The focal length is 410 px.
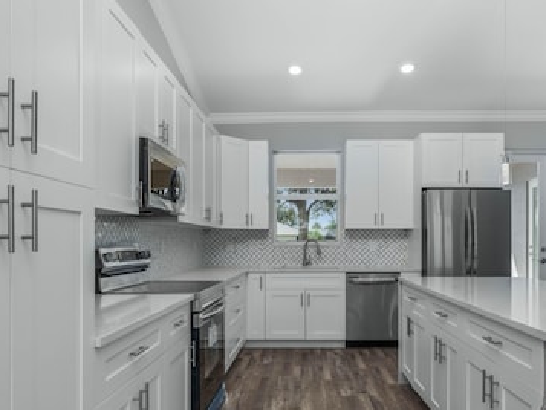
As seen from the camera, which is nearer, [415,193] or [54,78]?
[54,78]

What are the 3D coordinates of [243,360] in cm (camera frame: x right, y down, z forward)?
(-28, 160, 411)

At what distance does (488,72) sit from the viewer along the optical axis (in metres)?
4.37

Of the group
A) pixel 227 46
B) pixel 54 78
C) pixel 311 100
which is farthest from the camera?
pixel 311 100

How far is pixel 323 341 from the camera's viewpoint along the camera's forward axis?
4473 millimetres

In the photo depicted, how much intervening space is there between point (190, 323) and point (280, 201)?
10.3 feet

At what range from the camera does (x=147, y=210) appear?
2461 mm

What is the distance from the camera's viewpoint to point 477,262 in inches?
166

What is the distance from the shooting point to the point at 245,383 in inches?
132

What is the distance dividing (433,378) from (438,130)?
3.60 m

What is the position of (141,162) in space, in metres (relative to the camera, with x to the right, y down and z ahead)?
(-0.70, -0.21, 2.35)

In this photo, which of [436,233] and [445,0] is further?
[436,233]

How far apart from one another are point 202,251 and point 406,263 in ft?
8.35

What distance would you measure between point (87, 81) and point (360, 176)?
12.6ft

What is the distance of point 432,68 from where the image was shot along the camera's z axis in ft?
14.4

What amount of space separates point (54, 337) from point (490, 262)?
4307mm

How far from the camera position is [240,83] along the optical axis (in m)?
4.76

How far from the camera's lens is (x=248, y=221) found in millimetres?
4867

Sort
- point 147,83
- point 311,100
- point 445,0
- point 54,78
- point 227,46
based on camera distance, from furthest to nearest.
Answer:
point 311,100, point 227,46, point 445,0, point 147,83, point 54,78

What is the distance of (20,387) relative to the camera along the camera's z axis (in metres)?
0.93

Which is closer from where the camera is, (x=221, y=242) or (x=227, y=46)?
(x=227, y=46)

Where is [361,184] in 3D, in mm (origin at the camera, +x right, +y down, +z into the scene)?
(1071, -226, 4836)

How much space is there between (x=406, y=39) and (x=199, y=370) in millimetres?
3466
